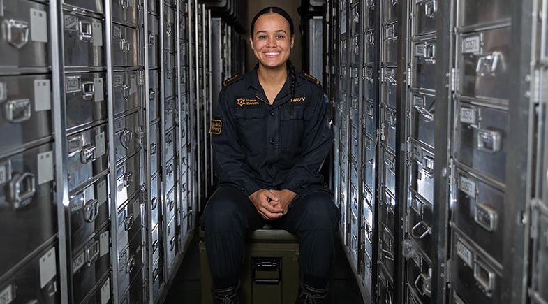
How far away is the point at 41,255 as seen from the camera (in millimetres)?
2151

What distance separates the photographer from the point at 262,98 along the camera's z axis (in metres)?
3.56

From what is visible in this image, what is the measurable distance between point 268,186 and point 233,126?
399 mm

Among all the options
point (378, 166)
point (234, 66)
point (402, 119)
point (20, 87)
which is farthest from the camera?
point (234, 66)

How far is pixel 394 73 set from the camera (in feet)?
11.0

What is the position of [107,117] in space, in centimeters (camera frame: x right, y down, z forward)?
(-79, -16, 297)

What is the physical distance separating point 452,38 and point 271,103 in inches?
55.8

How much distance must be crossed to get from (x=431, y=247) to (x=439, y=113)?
609mm

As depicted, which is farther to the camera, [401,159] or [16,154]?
[401,159]

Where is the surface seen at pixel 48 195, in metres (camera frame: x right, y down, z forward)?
(-0.81, 0.16, 2.23)

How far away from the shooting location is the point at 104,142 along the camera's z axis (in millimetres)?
2938

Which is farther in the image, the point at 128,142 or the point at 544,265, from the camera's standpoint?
the point at 128,142

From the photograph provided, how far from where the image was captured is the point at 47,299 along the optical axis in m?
2.22

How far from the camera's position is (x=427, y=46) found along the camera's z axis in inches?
107

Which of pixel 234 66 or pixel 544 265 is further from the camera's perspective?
pixel 234 66

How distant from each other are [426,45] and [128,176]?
1.73 metres

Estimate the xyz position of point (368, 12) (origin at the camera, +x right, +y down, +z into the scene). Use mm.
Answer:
(630, -933, 4170)

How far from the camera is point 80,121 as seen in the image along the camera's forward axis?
2577 mm

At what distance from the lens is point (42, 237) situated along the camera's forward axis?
2166mm

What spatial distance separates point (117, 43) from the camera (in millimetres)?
3218

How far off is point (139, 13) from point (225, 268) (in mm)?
1625

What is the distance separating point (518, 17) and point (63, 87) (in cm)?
156

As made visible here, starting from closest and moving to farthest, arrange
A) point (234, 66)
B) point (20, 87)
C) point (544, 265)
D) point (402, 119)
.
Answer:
point (544, 265) → point (20, 87) → point (402, 119) → point (234, 66)
